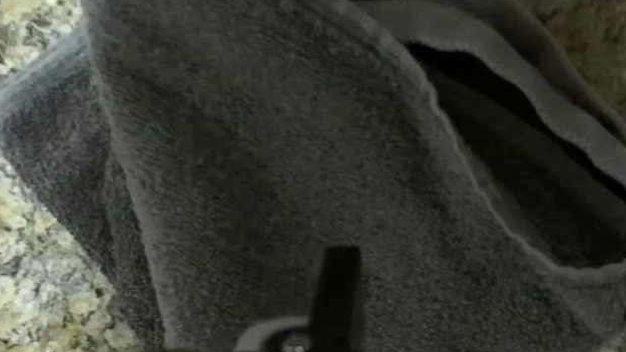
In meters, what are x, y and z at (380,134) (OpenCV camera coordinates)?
(0.023, -0.014, 0.244)

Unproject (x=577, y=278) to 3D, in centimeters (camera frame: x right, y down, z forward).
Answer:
(8.0, 3.1, 21.3)

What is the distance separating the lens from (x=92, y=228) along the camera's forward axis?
317mm

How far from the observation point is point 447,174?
0.814ft

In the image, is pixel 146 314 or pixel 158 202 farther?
pixel 146 314

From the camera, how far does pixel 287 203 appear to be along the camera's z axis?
0.261 metres

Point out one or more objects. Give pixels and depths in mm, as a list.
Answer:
- towel (255, 174): 259 mm

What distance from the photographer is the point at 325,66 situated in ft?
0.768

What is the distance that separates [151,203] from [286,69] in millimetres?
67

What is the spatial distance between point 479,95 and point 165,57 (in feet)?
0.335

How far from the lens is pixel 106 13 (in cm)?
23.9

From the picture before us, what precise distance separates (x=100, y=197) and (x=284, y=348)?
21.7 centimetres

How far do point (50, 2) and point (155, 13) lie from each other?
0.093 m

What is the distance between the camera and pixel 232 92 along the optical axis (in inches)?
9.71

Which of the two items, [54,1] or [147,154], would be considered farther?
[54,1]

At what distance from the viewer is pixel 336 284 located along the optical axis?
0.138 m

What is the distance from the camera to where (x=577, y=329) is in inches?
9.71

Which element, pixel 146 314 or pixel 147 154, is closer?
pixel 147 154
